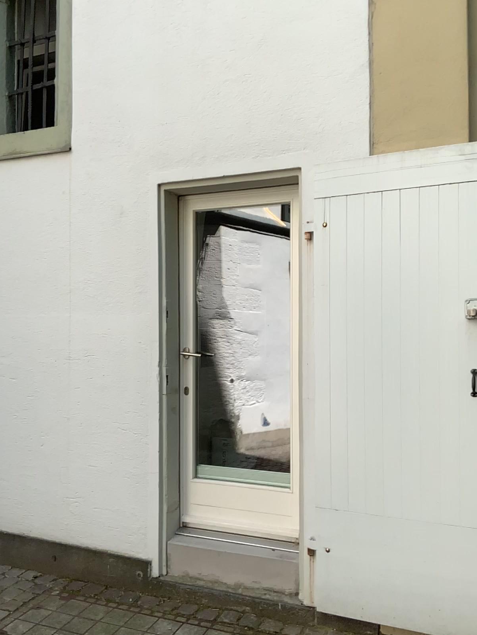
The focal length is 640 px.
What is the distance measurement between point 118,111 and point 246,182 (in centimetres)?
88

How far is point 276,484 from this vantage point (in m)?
3.37

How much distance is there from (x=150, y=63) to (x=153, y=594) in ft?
9.05

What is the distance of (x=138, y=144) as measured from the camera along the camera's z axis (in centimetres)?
340

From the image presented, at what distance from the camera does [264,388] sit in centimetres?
453

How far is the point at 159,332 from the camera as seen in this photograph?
3.35 meters

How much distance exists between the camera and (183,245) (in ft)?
11.3

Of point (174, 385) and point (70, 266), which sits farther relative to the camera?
point (70, 266)

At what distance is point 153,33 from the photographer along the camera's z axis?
3.39 meters

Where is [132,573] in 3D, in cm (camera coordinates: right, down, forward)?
(-56, 136, 334)

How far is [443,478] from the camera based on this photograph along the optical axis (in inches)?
105

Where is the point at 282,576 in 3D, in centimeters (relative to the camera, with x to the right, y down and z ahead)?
(21, 126, 307)

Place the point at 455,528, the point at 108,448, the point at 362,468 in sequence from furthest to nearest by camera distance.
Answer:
the point at 108,448, the point at 362,468, the point at 455,528

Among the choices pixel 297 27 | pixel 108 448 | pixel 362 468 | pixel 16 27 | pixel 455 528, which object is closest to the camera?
pixel 455 528

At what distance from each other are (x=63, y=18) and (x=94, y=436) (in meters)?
2.38

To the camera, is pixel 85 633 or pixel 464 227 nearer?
pixel 464 227

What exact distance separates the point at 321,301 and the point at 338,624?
1.45 m

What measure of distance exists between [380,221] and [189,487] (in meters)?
1.71

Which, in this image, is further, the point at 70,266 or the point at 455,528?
the point at 70,266

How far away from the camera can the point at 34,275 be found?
3649 millimetres

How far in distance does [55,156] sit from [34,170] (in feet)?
0.54

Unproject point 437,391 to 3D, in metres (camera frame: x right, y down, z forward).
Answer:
(0.83, 0.31, 2.68)

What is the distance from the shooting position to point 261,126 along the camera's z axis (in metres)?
3.12
